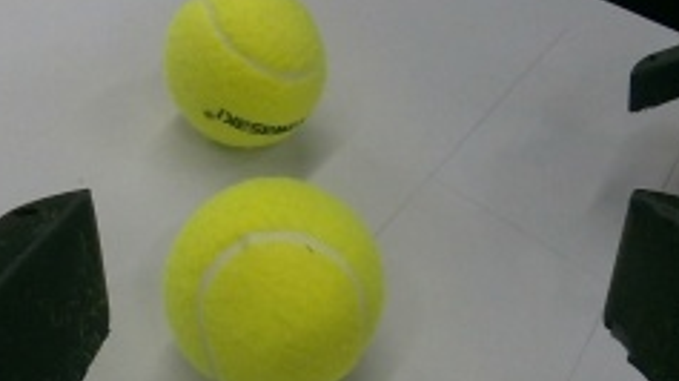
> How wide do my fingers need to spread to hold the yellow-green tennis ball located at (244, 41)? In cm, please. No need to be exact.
Best guess: 6 cm.
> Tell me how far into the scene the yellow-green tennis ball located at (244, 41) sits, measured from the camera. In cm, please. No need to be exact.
Roughly 23 cm from the viewpoint.
